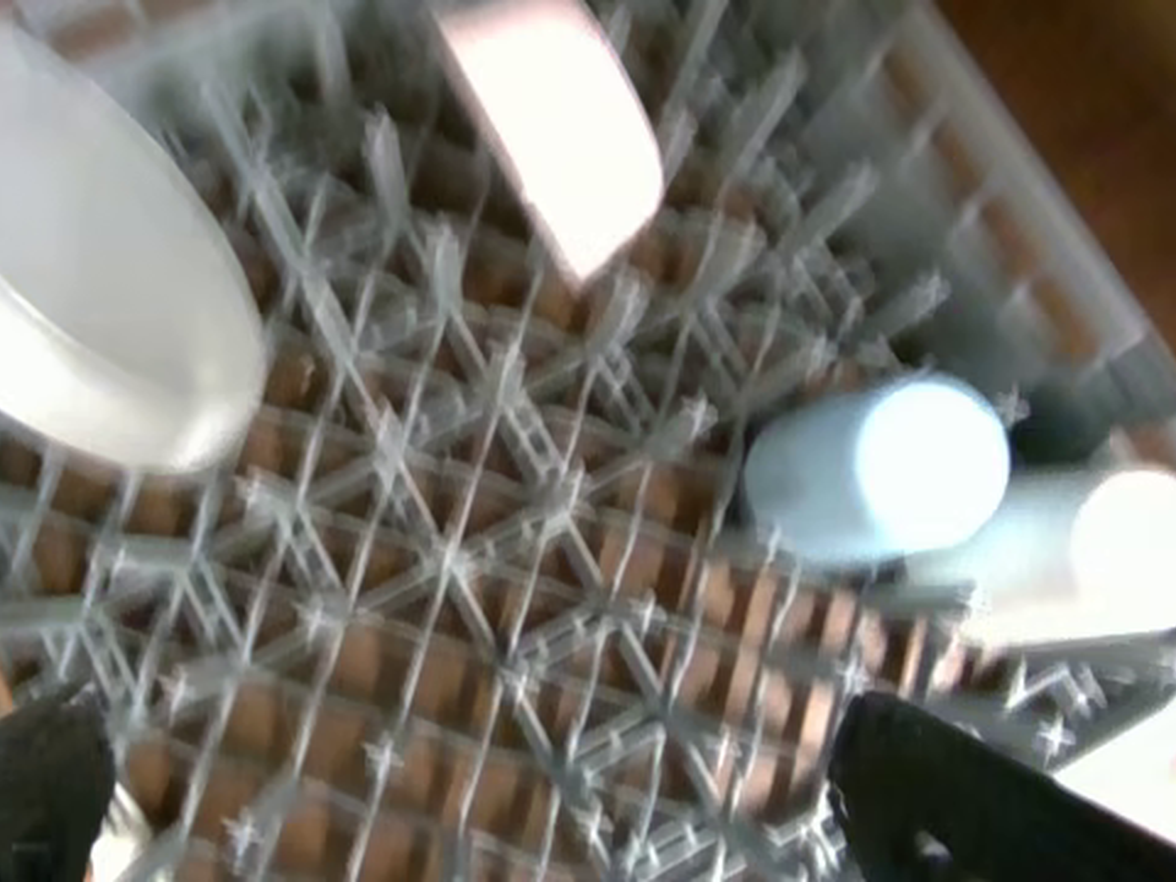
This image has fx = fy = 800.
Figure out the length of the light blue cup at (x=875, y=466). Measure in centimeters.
Probably 10.4 centimeters.

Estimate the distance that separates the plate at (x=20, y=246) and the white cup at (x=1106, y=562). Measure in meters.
About 0.375 meters, straight-line.

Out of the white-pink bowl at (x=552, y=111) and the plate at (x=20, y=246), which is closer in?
That's the plate.

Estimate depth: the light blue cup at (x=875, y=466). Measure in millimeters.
Looks like 281 millimeters.

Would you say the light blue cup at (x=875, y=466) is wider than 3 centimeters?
Yes

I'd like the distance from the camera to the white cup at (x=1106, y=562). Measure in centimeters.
The white cup at (x=1106, y=562) sits about 28.2 centimeters away.

